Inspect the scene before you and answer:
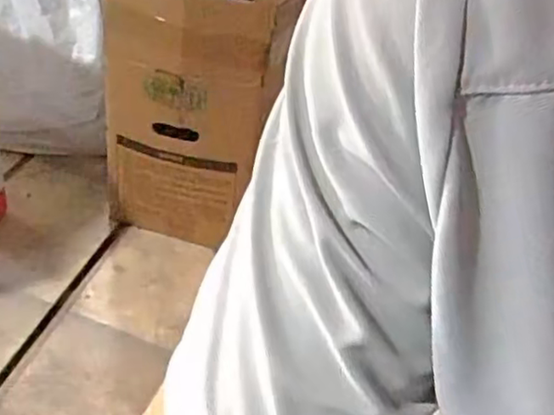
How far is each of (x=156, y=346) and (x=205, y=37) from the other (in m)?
0.52

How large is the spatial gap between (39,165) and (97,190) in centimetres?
13.5

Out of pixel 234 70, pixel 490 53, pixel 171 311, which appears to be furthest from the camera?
pixel 171 311

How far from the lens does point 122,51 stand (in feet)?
3.52

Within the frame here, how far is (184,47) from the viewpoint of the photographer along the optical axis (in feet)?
3.38

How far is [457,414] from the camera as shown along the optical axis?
0.21m

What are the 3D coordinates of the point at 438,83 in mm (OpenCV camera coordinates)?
(38, -30, 162)

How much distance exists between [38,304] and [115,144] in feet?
1.04

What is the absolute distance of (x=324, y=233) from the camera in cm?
19.4

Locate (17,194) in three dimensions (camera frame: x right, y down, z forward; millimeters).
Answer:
(-534, -26, 1313)

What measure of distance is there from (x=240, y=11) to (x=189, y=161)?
31.9 cm

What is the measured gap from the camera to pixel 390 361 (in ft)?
0.69

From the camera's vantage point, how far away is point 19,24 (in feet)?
4.36

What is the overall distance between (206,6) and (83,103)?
0.58 m

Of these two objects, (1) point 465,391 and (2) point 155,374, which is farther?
(2) point 155,374

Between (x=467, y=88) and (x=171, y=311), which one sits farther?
(x=171, y=311)

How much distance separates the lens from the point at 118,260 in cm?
123.5

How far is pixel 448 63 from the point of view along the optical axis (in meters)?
0.16

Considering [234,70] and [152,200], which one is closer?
[234,70]

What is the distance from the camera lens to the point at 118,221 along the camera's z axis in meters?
1.34

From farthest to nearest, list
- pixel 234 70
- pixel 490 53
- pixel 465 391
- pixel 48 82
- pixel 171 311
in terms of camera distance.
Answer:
pixel 48 82
pixel 171 311
pixel 234 70
pixel 465 391
pixel 490 53

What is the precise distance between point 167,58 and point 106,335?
0.48 meters

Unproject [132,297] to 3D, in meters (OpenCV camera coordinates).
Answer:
(-0.261, 0.160, 1.187)
